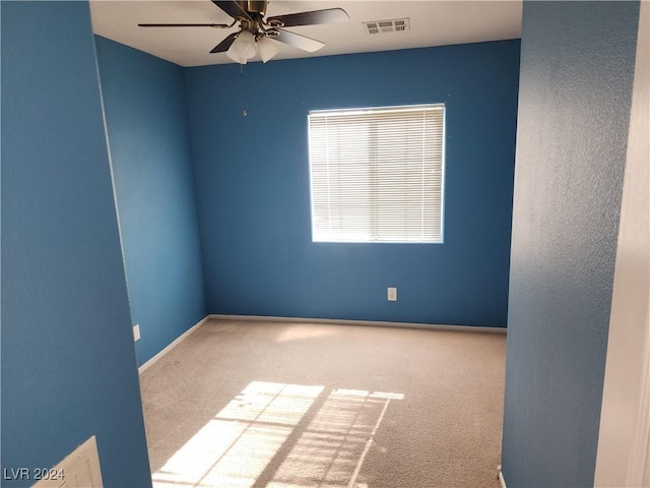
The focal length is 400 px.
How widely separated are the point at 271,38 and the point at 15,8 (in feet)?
6.16

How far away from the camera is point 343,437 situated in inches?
92.9

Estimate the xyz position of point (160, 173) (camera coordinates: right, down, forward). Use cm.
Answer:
(-145, -62, 350)

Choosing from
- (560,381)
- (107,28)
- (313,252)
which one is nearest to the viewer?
(560,381)

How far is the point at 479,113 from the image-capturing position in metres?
3.35

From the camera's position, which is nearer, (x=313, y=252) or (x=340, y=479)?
(x=340, y=479)

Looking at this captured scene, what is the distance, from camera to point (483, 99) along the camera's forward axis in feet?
10.9

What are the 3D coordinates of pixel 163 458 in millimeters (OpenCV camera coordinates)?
(-917, 1210, 2244)

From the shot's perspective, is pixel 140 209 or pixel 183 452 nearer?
pixel 183 452

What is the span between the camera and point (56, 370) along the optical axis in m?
0.68

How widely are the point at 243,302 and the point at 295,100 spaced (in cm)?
210

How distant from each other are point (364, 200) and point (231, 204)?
134 cm

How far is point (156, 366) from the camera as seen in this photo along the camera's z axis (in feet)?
10.9

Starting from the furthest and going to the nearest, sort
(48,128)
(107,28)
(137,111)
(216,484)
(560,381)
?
(137,111), (107,28), (216,484), (560,381), (48,128)

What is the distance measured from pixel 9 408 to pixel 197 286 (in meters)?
3.61

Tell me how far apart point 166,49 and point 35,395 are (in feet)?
10.6

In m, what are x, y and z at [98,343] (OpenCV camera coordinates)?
(-0.44, 0.19, 0.77)

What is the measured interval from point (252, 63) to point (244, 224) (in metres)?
1.51

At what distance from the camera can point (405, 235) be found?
3.75m

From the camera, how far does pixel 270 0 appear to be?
228 cm

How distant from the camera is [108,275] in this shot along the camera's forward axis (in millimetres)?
798

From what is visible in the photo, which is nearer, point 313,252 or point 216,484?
point 216,484

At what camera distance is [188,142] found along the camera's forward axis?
3.91 m
